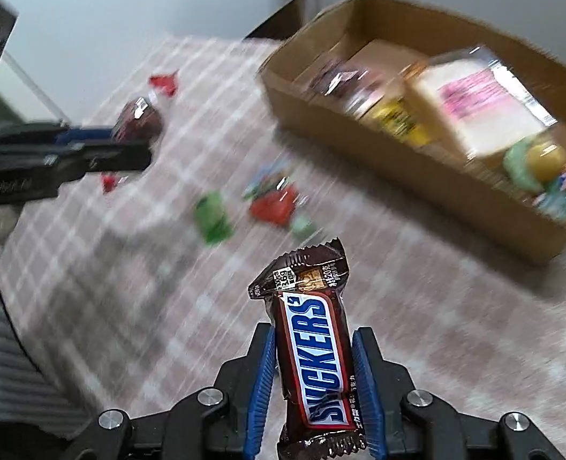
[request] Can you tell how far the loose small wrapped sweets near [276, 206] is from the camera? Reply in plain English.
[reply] The loose small wrapped sweets near [276, 206] lies at roughly 9.3 inches from the camera.
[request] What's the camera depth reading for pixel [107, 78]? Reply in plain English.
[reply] From the viewpoint of this photo, pixel [107, 78] is 16.8 inches away.
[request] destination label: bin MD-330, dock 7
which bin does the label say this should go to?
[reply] it should go to bin MD-330.
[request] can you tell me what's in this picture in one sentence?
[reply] a gripper with blue-lined fingers holds a snickers bar over a checkered cloth with a few small wrapped sweets on it, while another gripper holds a wrapped item at the left and a cardboard box of packaged things sits at the top right.
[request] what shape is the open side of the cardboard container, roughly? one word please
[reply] rectangular
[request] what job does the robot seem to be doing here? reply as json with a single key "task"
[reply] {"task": "picking up wrapped candies and snacks, probably to sort or pack them"}
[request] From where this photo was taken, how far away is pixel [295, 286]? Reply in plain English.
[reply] Pixel [295, 286] has a depth from the camera of 4.9 inches.
